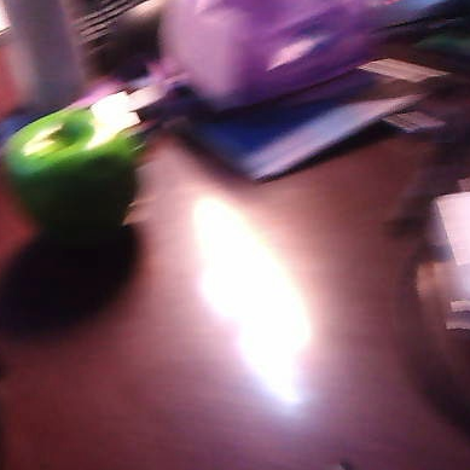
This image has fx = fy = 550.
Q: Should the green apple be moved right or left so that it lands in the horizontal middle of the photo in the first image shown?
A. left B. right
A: B. right
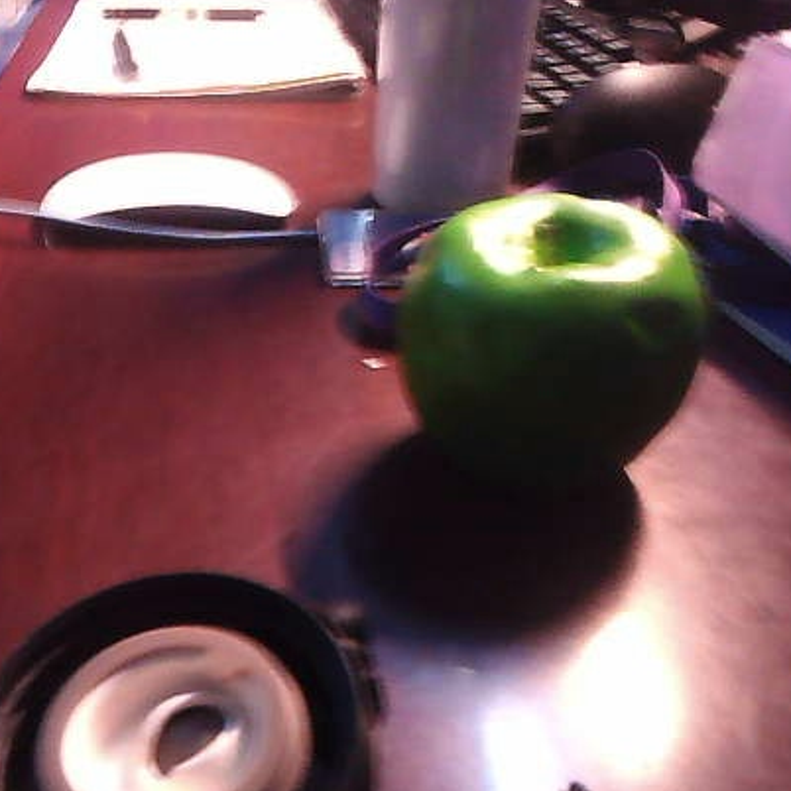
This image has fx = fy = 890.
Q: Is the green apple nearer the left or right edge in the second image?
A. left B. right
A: B. right
